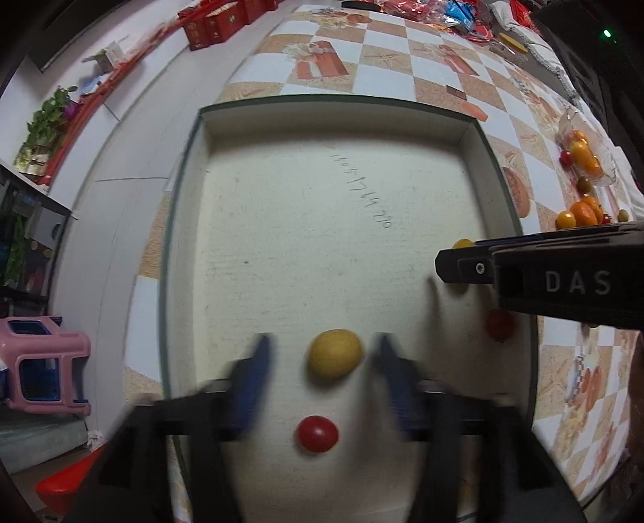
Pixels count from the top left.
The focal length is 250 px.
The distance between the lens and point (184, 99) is 90 cm.
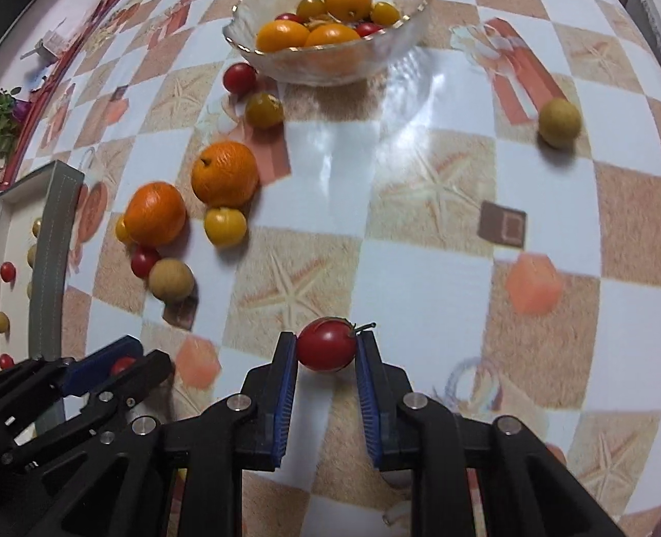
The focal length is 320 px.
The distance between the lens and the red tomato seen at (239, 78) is 17 cm.
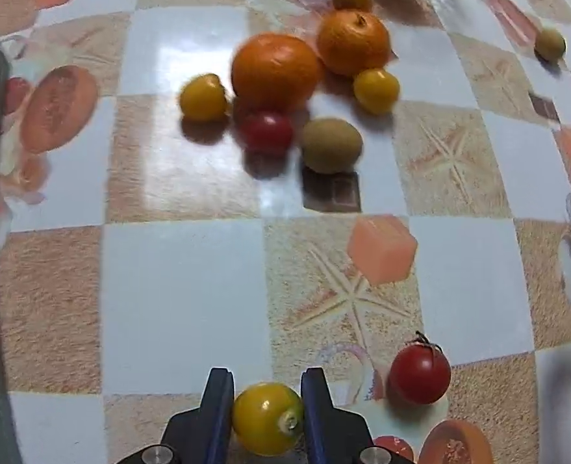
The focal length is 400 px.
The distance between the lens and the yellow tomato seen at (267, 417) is 10 cm.
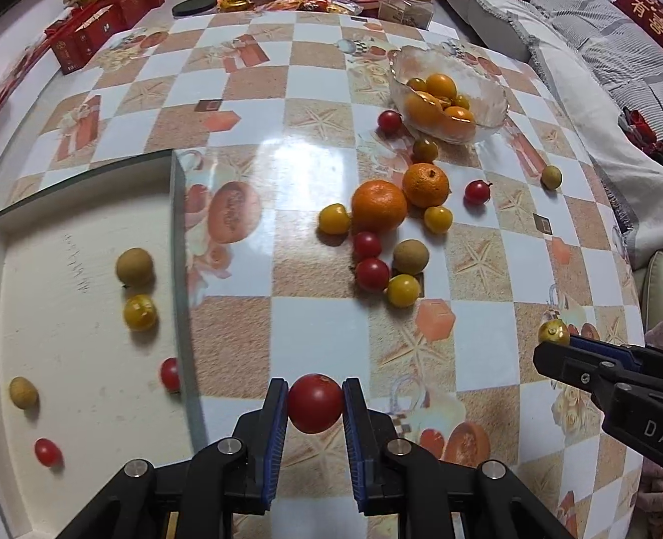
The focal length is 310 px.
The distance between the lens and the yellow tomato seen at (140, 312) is 16 cm.
